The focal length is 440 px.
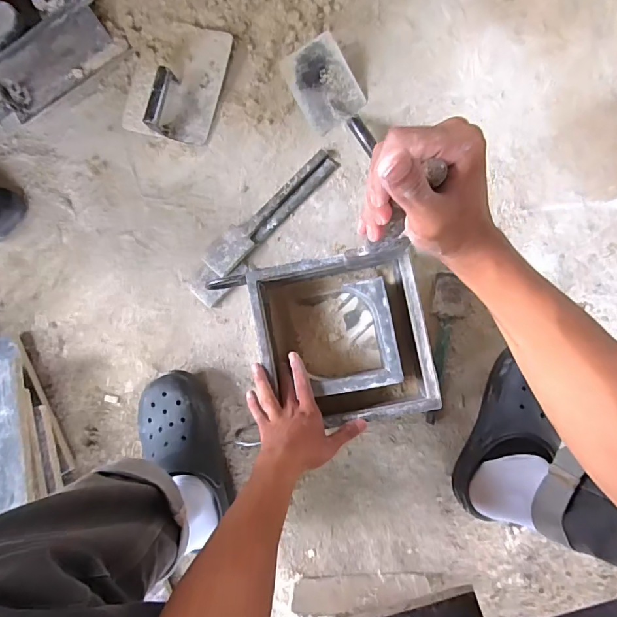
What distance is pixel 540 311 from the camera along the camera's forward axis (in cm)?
28.9

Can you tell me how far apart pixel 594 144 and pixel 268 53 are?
576mm

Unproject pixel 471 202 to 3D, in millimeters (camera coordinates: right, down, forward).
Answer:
(99, -64, 265)

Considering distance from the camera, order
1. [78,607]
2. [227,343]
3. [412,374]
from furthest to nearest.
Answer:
1. [227,343]
2. [412,374]
3. [78,607]

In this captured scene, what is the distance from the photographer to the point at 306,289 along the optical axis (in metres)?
0.68

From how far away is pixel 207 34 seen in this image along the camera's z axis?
2.602 feet

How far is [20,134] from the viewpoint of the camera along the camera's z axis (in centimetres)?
84.8

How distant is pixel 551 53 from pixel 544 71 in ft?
0.12

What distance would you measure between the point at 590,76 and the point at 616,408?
694 mm

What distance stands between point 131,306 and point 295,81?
0.48 metres

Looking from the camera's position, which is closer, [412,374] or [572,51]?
[412,374]

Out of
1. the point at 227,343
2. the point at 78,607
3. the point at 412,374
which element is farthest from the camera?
the point at 227,343

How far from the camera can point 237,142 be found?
0.78 metres

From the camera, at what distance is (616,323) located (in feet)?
2.28

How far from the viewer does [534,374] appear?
0.32 m

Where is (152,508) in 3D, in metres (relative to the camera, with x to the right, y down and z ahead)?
(-0.171, 0.219, 0.480)

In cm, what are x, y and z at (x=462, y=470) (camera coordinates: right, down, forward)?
(22.8, 24.1, 64.7)

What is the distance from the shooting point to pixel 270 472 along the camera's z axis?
1.438 ft

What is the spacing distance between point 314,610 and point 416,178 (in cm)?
59.5

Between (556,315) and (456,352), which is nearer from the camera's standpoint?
(556,315)

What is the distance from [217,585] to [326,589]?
39.2 cm

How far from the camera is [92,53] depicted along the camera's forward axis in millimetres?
810

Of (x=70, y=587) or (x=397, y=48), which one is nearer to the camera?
(x=70, y=587)
